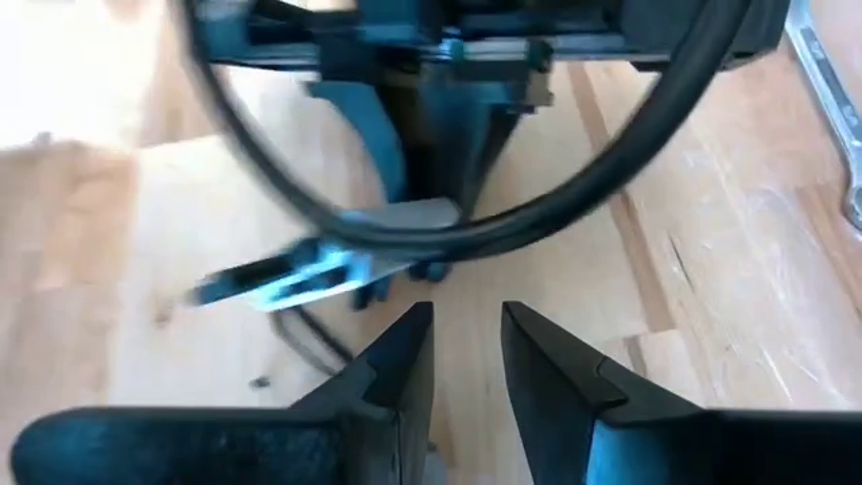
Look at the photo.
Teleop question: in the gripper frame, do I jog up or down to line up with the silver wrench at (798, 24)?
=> up
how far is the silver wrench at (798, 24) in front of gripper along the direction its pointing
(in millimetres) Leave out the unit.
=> 126
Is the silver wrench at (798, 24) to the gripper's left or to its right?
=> right
